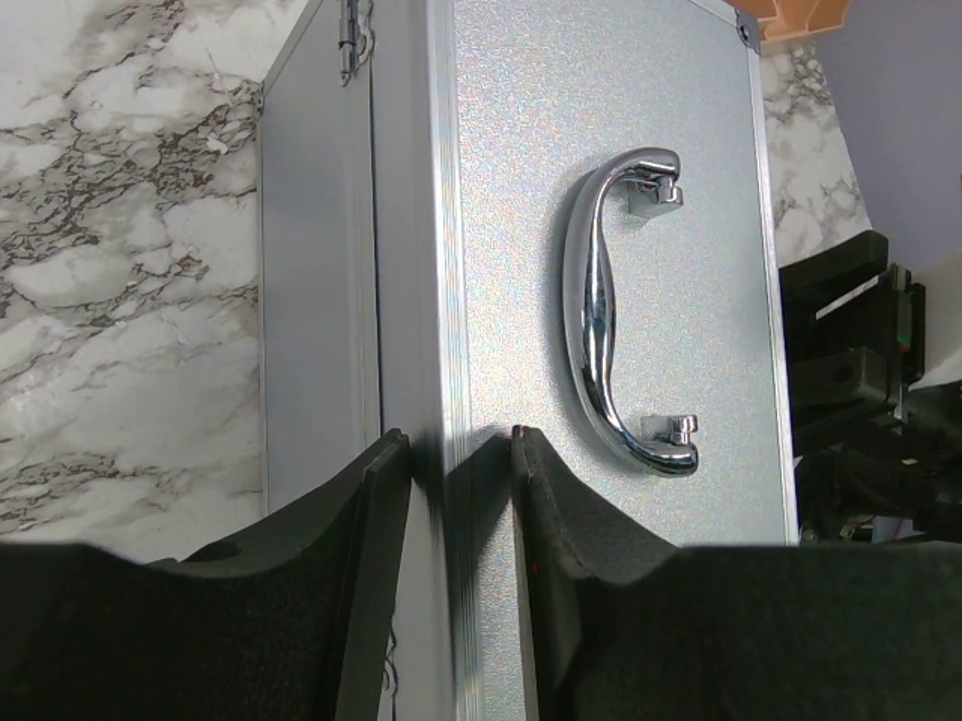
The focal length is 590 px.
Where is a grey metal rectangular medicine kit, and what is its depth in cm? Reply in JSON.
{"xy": [475, 161], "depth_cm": 14.8}
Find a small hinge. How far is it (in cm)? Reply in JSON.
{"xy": [746, 23], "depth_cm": 22.5}
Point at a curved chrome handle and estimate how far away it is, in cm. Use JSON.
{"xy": [666, 449], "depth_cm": 16.7}
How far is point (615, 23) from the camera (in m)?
0.183
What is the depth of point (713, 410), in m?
0.194
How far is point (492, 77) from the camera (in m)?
0.153
